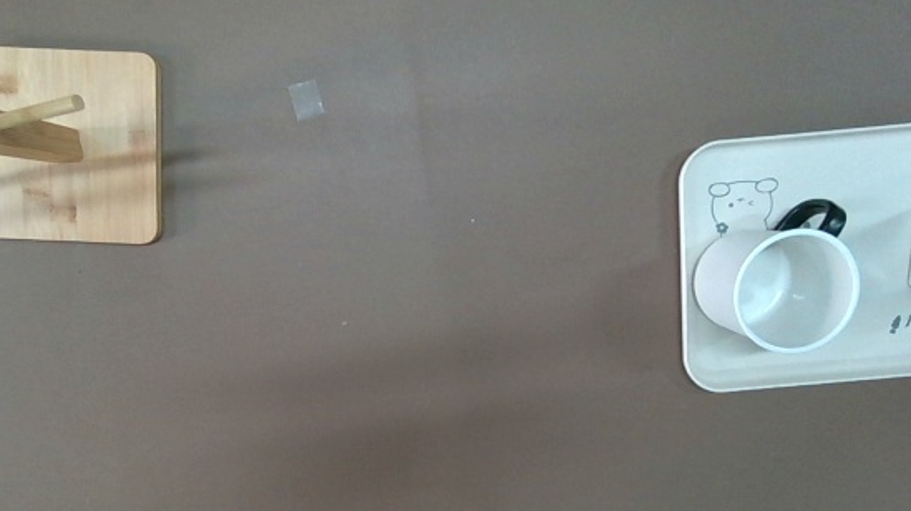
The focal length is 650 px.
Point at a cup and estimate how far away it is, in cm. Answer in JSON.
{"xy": [780, 287], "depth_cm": 56.5}
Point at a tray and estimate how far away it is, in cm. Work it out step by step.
Pixel: (737, 183)
Edge pixels: (798, 135), (802, 384)
Span in the image = sqrt((802 - 798)^2 + (384 - 135)^2) = 249 px
Physical span: about 22.0 cm
Distance = focal length * physical span / span in the image = 650 * 22.0 / 249 = 57.4 cm
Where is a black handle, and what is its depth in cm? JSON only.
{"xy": [807, 209], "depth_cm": 53.9}
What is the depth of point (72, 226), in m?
0.557
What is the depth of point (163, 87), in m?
0.545
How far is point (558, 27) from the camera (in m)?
0.535
